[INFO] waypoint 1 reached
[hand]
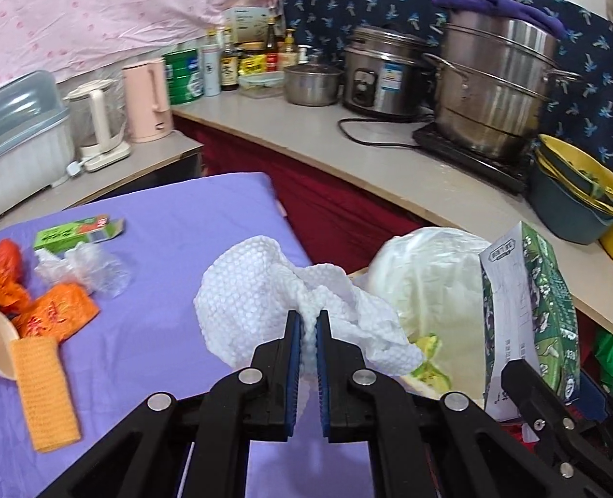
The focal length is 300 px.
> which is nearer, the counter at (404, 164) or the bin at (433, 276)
The bin.
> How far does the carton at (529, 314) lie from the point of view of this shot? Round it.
0.13 m.
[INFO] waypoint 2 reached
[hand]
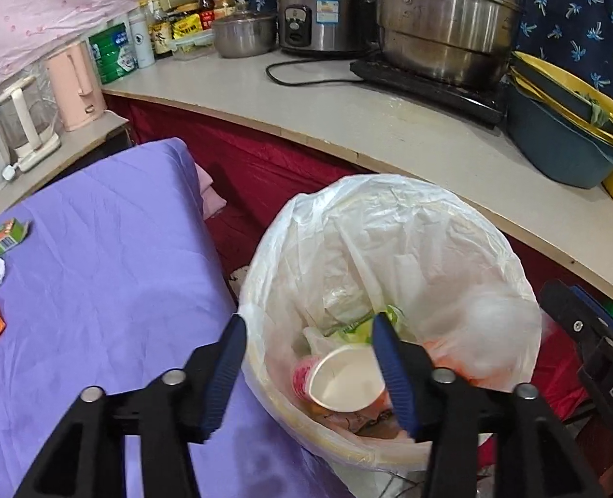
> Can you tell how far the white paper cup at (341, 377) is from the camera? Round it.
0.29 m.
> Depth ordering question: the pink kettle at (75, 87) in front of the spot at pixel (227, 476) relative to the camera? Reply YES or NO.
NO.
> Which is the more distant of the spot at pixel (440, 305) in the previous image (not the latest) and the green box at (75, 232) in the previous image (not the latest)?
The spot at pixel (440, 305) in the previous image (not the latest).
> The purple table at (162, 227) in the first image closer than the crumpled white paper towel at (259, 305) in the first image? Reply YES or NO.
NO.
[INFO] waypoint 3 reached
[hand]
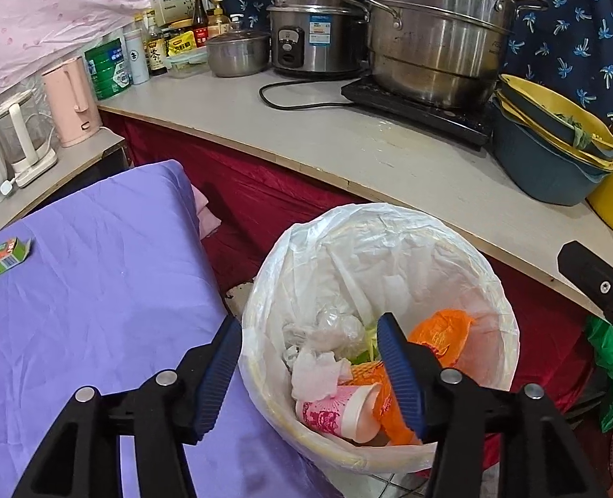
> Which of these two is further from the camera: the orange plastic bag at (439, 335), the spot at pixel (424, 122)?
The spot at pixel (424, 122).
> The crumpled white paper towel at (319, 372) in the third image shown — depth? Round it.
0.33 m.
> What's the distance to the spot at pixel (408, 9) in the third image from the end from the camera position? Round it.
0.69 m.
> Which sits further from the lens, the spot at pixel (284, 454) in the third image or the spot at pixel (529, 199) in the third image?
The spot at pixel (529, 199) in the third image.
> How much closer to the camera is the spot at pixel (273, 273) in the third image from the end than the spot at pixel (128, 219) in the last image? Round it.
0.23 m.
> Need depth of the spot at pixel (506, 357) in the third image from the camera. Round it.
0.21 m.
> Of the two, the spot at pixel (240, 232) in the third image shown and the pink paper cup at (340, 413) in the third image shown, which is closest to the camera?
The pink paper cup at (340, 413) in the third image shown.
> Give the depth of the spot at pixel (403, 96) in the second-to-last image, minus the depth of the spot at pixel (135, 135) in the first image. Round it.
-0.28 m.
